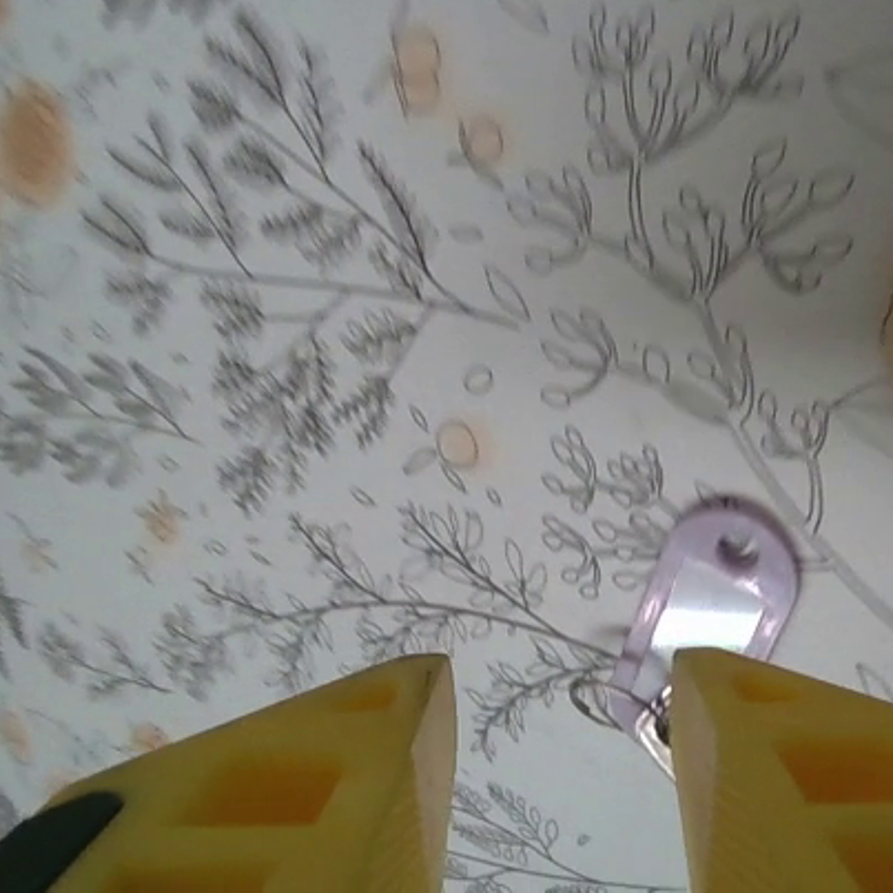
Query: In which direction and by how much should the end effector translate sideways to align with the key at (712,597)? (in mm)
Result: right by 25
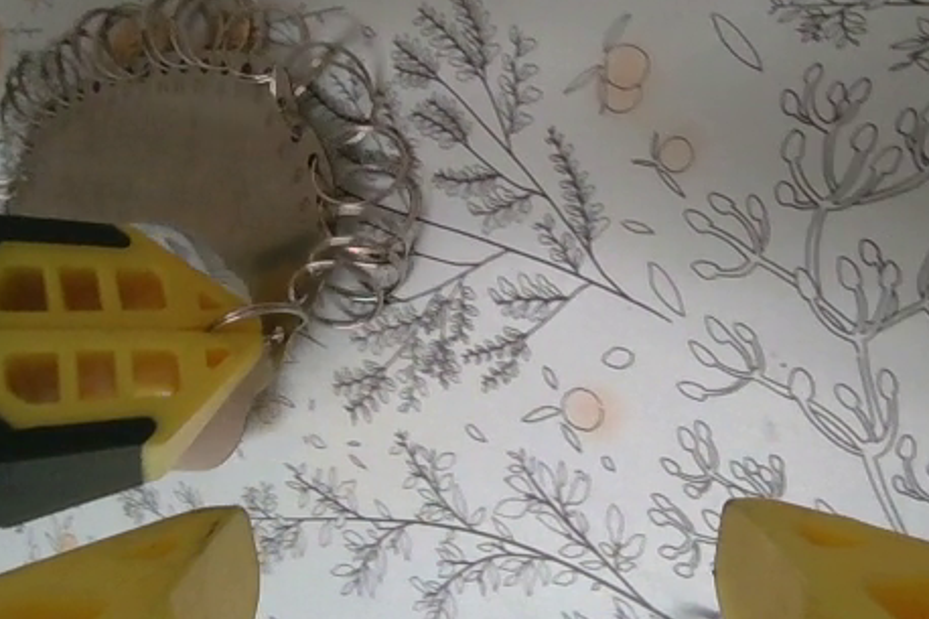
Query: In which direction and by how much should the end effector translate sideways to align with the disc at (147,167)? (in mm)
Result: left by 100
